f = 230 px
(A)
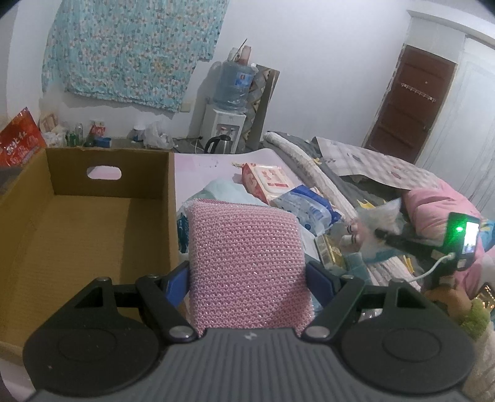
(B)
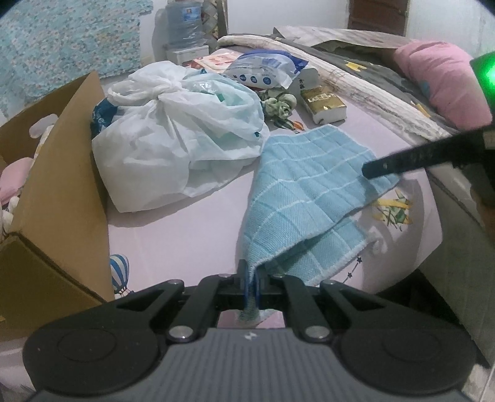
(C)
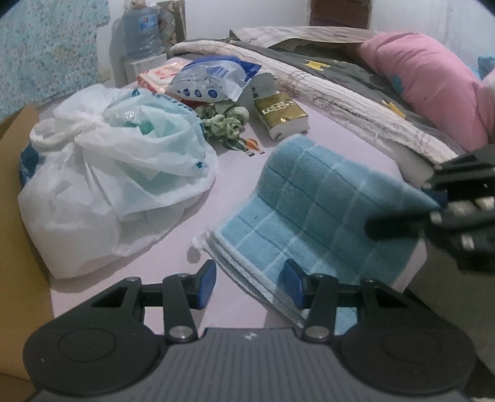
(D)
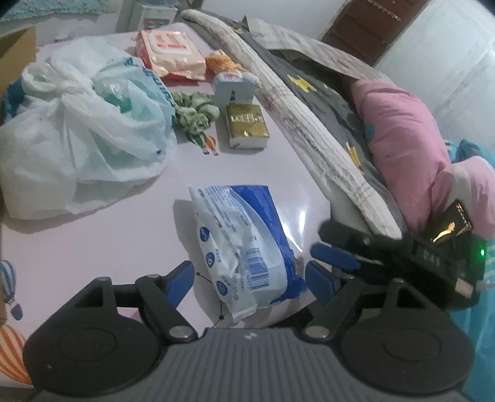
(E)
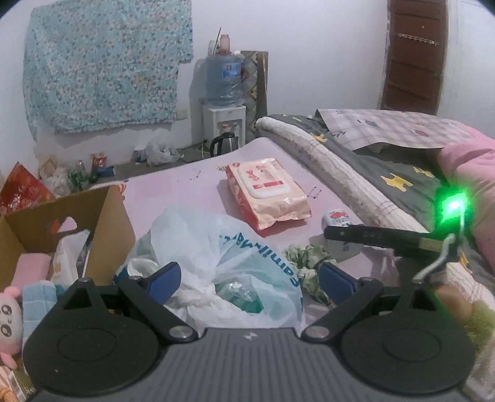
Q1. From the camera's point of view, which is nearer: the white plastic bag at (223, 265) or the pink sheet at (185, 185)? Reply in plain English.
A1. The nearer one is the white plastic bag.

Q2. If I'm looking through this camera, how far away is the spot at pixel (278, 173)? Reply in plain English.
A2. Estimated at 46.4 cm.

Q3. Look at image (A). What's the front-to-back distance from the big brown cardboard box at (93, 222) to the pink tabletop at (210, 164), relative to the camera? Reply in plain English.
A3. Close to 31.1 cm.

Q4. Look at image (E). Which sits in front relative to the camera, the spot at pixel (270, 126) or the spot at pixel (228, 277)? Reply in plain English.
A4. It's the spot at pixel (228, 277).

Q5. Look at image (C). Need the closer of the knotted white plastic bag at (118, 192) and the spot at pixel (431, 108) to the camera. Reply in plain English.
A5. It's the knotted white plastic bag at (118, 192).

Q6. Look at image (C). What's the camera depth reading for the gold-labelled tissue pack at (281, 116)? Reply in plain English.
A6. Roughly 26.9 cm.

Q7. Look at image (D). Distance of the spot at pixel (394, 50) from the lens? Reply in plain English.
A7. Somewhere near 162.0 cm.

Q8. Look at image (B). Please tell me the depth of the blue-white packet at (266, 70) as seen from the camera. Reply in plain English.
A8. Looks like 31.1 cm.

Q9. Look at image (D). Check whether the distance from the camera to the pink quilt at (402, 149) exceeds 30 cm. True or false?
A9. true

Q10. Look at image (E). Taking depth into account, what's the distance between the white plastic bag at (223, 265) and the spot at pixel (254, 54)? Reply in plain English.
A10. About 171.9 cm apart.

